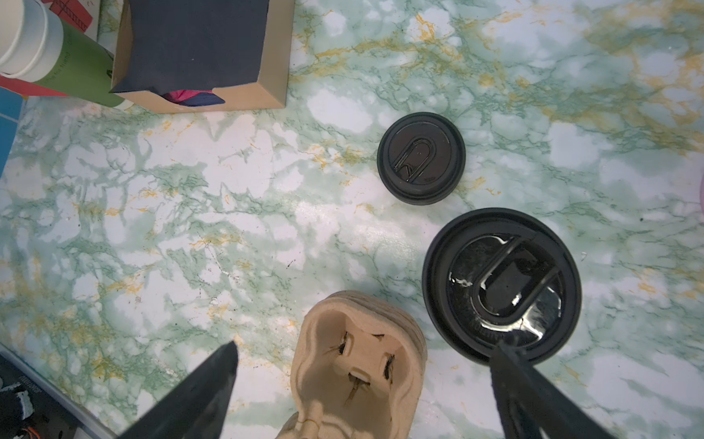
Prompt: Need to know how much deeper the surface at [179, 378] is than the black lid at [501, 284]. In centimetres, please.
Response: My estimate is 18.6cm.

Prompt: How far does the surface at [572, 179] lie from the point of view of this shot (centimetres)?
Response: Roughly 25.4cm.

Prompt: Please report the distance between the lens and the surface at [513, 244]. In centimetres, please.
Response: About 14.9cm from the camera.

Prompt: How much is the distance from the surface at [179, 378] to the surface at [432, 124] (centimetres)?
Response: Somewhere around 40.0cm.

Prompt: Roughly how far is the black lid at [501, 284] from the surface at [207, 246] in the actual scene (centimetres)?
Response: It comes to 32.5cm.

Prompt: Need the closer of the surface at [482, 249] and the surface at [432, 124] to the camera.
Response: The surface at [482, 249] is closer to the camera.

